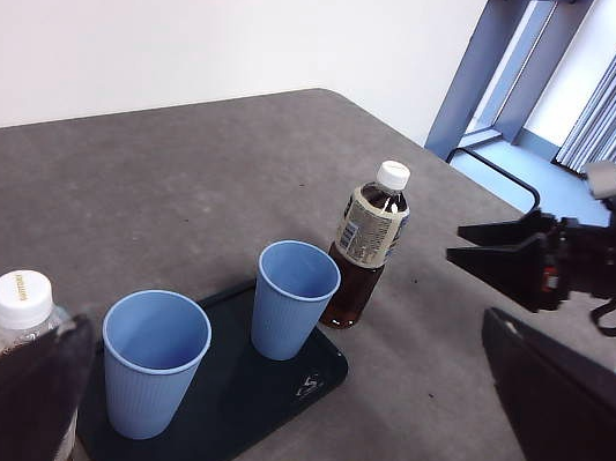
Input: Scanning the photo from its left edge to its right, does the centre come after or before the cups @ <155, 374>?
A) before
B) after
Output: B) after
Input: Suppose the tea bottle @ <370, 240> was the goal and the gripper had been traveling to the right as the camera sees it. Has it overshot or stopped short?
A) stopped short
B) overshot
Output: A) stopped short
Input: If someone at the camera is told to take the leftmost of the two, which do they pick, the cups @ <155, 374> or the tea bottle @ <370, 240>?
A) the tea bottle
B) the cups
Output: B) the cups
